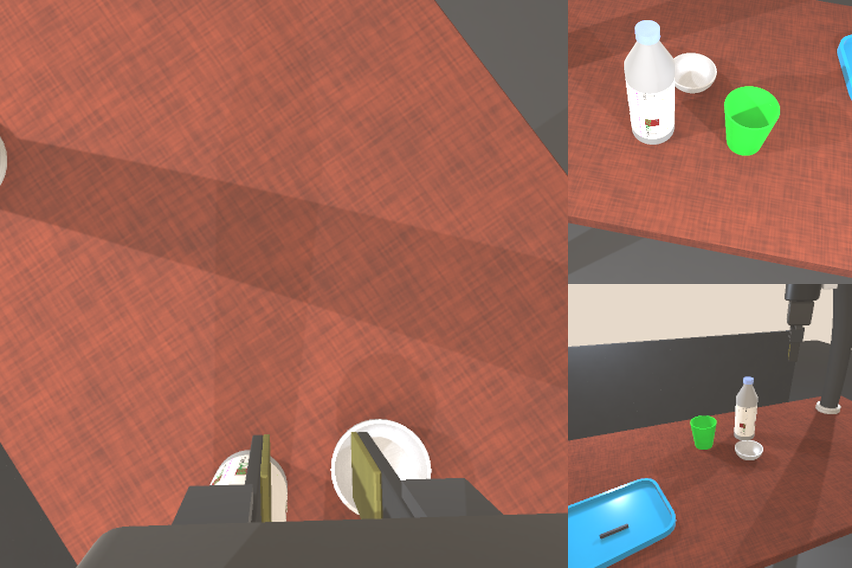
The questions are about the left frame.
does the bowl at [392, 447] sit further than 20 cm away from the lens Yes
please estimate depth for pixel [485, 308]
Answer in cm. 42.3 cm
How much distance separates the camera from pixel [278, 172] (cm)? 43.4 cm
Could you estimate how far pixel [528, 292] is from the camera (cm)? 42.3 cm
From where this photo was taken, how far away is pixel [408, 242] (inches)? 16.8 in
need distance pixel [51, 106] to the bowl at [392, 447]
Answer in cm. 44.5 cm
